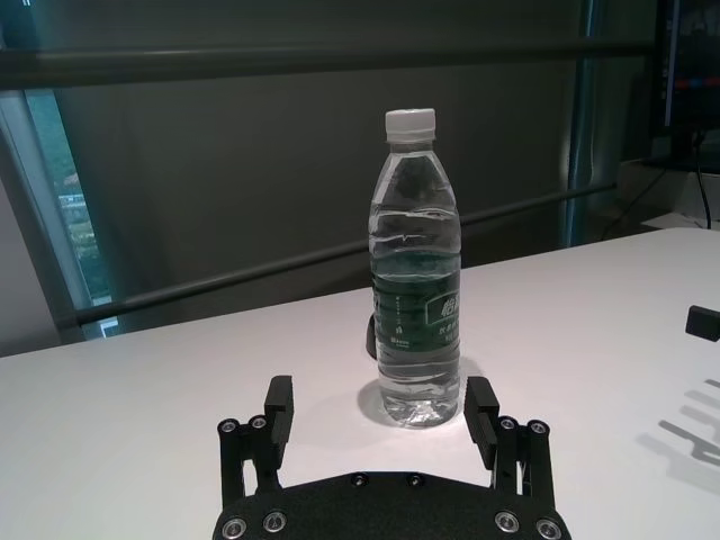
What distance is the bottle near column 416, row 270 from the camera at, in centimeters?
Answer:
28.5 cm
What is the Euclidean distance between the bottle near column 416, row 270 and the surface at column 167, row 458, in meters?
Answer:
0.226 m
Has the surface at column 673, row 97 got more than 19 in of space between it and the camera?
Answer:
yes
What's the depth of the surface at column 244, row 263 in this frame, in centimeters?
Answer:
89.6 cm
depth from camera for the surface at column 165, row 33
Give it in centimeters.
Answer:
73.1 cm
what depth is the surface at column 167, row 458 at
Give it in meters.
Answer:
0.318 m
